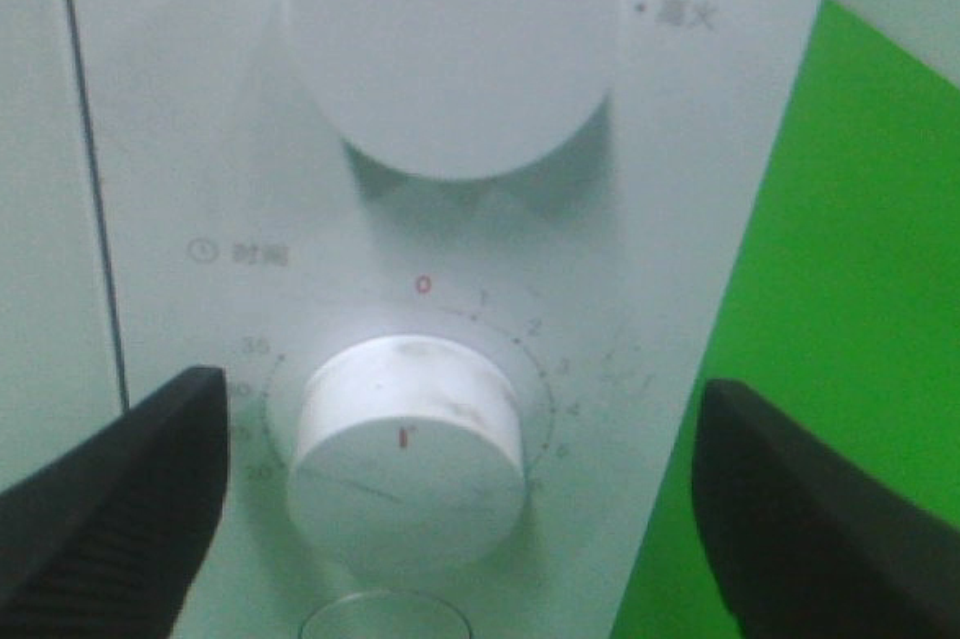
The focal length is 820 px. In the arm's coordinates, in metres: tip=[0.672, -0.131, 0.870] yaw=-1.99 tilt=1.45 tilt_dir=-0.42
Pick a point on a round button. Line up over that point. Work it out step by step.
Round button: at (458, 2)
Spot straight below the gripper: (473, 429)
Offset right in the image: about -0.006 m
Offset up in the image: about -0.005 m (as if seen from straight overhead; perspective puts the point's pixel above the landing spot)
Image right, in the arm's axes = (cos(yaw), sin(yaw)) = (cos(-1.99), sin(-1.99)) = (-0.407, -0.913)
Image up, in the arm's axes = (-sin(yaw), cos(yaw)) = (0.913, -0.407)
Move = offset right * image right + offset up * image up = -0.006 * (-0.407, -0.913) + (-0.005) * (0.913, -0.407) = (-0.002, 0.008) m
New position = tip + move = (0.672, -0.131) + (-0.002, 0.008) = (0.670, -0.123) m
Distance to move = sqrt((-0.002)^2 + 0.008^2) = 0.008 m
Lined up before the move (within 0.02 m)? 0.008 < 0.02, so yes
